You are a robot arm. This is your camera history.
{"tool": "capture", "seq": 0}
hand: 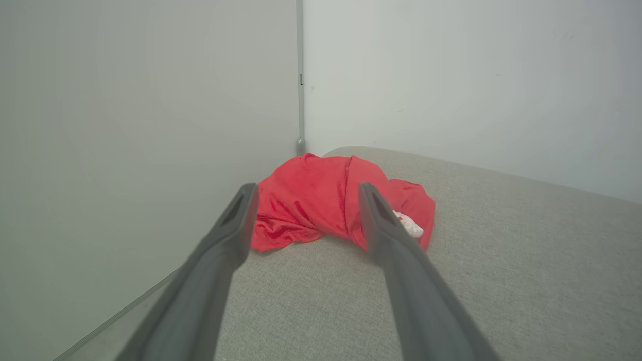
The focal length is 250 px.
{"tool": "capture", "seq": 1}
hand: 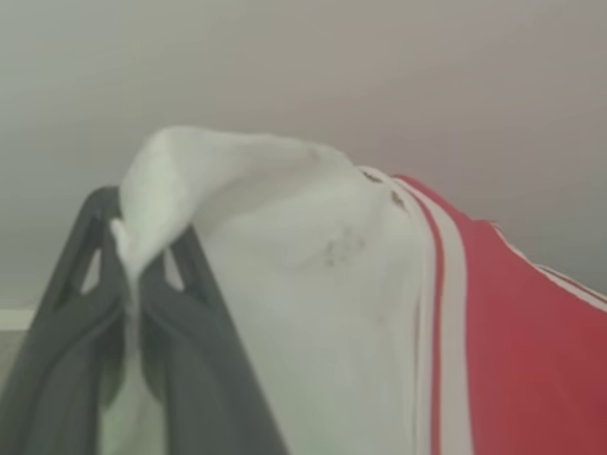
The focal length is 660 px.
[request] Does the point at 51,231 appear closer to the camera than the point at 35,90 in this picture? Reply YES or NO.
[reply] NO.
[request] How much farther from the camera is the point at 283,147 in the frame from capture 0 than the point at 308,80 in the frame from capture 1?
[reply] 51.3 centimetres.
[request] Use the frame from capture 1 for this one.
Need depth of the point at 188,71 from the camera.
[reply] 31.6 centimetres.
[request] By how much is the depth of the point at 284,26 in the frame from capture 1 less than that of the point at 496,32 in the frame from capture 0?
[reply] 23.2 centimetres.
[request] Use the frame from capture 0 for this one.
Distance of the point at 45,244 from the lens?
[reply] 36.9 centimetres.
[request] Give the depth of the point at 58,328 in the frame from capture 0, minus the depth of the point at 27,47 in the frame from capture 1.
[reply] 11.6 centimetres.
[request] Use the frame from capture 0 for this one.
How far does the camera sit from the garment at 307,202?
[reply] 33.4 centimetres.
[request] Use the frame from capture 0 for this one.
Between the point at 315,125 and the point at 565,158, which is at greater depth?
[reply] The point at 315,125.
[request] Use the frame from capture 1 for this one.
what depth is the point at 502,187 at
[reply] 40.4 centimetres.
